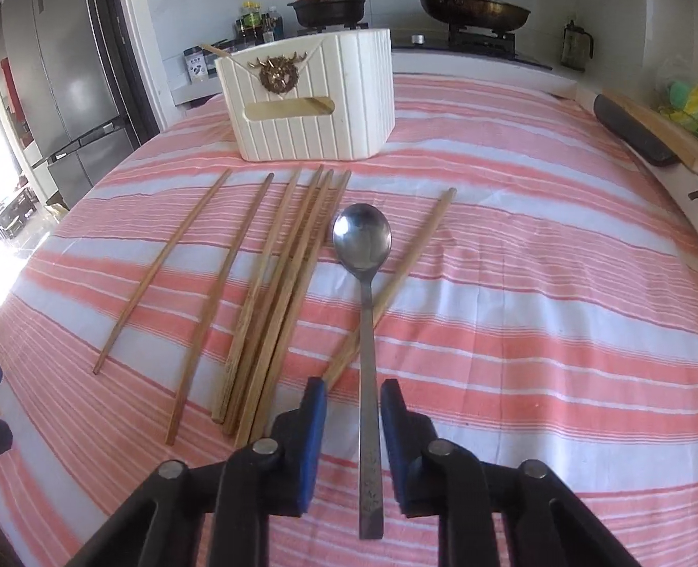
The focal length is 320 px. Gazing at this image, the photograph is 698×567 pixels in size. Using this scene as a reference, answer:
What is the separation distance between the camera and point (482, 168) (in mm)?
258

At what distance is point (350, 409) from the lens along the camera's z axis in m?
0.133

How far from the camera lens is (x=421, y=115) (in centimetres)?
36.5

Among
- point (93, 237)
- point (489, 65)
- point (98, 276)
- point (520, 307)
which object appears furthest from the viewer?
point (489, 65)

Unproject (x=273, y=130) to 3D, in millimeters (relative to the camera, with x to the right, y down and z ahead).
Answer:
(-76, -155, 284)

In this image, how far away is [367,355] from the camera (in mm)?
147

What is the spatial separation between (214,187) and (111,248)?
4.96 inches

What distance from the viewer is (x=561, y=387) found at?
12.2 cm

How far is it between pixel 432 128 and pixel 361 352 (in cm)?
29.1

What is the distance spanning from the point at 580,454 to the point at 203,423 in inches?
7.14

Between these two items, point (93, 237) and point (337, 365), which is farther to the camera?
point (93, 237)

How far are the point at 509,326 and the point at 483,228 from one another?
0.082m

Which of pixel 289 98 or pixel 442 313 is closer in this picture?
pixel 442 313

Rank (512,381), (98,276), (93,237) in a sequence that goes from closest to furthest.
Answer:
1. (512,381)
2. (98,276)
3. (93,237)

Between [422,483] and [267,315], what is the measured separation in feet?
0.417

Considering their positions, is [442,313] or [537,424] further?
[442,313]

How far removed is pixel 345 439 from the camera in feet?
0.405

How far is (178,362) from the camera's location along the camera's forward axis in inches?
6.14

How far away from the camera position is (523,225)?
0.668ft

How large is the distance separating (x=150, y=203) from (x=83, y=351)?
0.190 m

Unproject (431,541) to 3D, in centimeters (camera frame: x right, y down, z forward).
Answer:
(3.2, 10.0, 8.9)

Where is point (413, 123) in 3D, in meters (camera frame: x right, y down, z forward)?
(0.077, -0.195, 0.343)

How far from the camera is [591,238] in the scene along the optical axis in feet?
0.619
